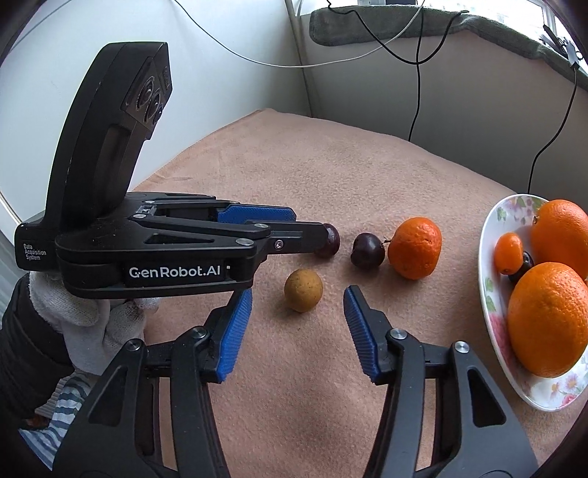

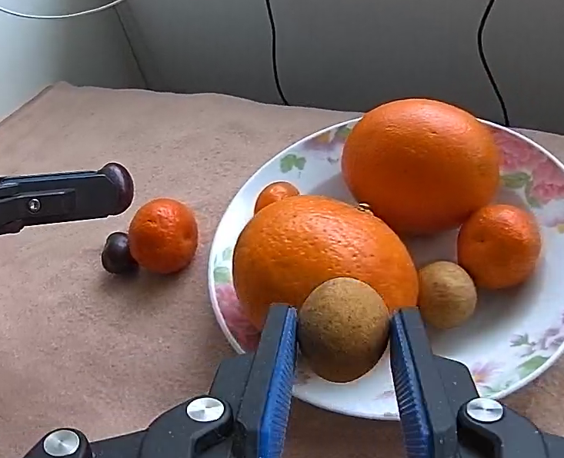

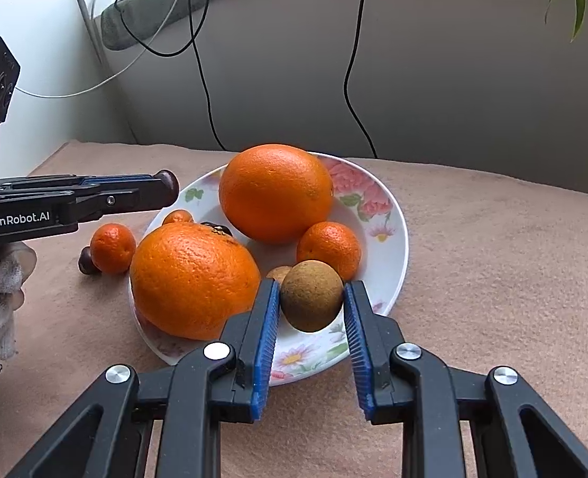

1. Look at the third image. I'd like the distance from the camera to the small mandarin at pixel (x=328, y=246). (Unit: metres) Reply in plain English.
From where the picture was taken, the small mandarin at pixel (x=328, y=246) is about 0.177 m away.
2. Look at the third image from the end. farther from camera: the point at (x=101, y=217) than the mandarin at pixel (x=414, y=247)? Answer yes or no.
no
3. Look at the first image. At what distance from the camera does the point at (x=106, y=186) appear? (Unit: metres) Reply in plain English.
The camera sees the point at (x=106, y=186) at a depth of 0.067 m.
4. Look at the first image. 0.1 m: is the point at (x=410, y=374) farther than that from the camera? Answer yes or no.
no
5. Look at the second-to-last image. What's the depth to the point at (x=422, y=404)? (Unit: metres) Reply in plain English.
The camera's distance to the point at (x=422, y=404) comes out to 0.082 m.
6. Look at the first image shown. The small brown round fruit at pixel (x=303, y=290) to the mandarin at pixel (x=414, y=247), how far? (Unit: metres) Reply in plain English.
A straight line from the small brown round fruit at pixel (x=303, y=290) to the mandarin at pixel (x=414, y=247) would be 0.072 m long.
